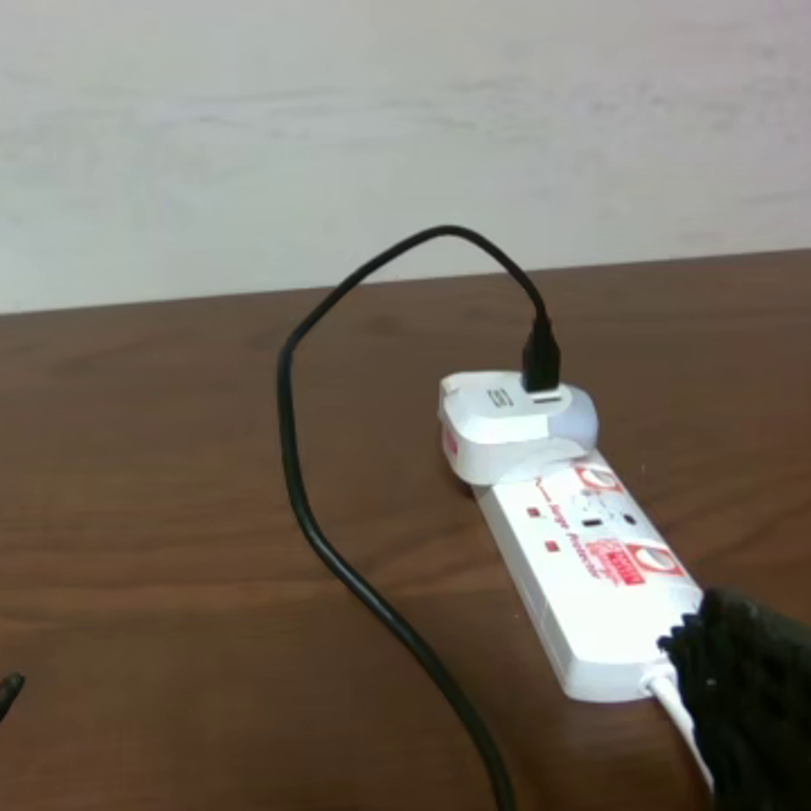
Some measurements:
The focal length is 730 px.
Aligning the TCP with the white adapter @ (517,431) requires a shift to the right.
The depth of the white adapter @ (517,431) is 13.4 inches.
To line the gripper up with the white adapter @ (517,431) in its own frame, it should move 3.9 inches right and 3.2 inches down.
